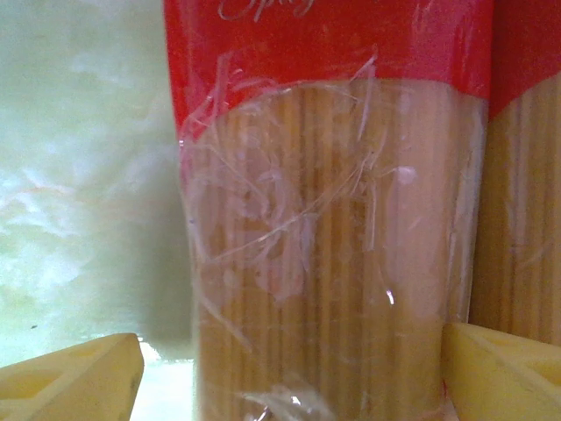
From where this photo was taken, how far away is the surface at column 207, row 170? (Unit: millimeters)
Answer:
82 millimeters
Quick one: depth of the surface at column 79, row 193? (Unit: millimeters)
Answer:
109 millimeters
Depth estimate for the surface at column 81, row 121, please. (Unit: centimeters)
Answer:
10.7 centimeters
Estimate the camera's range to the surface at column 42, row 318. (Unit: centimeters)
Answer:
11.2 centimeters
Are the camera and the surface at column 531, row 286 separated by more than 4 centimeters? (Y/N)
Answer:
Y
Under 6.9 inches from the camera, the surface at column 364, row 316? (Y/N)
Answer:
Y
